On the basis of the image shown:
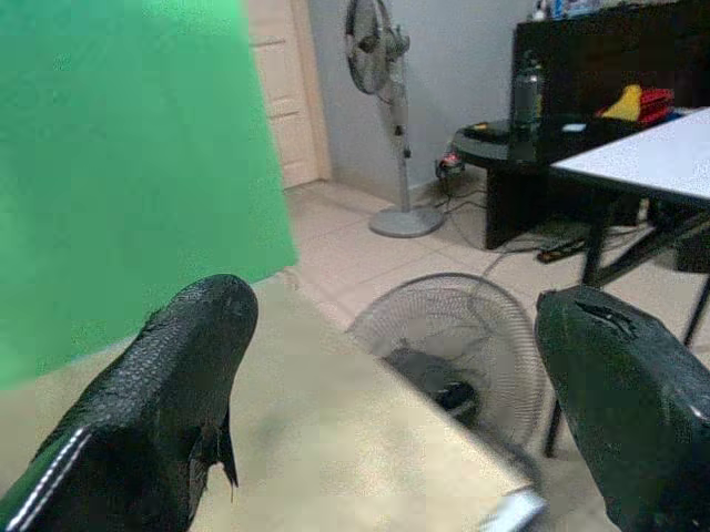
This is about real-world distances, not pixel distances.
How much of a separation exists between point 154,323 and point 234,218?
39.2cm

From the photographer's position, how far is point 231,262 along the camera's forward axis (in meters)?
0.466

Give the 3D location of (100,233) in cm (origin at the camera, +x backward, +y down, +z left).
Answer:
(-38.7, -3.1, 22.9)

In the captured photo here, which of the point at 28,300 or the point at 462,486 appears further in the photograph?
the point at 28,300

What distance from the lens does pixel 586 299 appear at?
8.8cm

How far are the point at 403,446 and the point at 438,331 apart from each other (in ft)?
1.903

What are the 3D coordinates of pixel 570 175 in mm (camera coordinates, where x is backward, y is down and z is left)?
(-669, -140, -314)

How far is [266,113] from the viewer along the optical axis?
43.0 cm

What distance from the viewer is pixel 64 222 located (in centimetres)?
36.9

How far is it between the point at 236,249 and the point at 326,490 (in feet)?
0.904

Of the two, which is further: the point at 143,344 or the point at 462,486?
the point at 462,486

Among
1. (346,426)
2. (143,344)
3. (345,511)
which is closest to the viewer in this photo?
(143,344)

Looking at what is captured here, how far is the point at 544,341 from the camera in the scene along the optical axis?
0.097 m

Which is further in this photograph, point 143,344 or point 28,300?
point 28,300

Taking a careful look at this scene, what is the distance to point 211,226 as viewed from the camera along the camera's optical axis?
1.445 feet

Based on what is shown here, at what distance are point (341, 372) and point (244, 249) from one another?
7.50 inches

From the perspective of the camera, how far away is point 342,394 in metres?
0.328

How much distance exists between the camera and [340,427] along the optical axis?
30.0cm

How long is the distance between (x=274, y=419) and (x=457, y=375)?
1.857 feet

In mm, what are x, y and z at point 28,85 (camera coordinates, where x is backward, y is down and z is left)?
(-326, -136, 248)

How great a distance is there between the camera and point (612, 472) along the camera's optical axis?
0.244ft

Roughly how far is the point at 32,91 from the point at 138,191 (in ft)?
0.335

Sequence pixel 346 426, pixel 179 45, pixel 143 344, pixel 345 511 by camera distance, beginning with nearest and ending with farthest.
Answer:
pixel 143 344
pixel 345 511
pixel 346 426
pixel 179 45
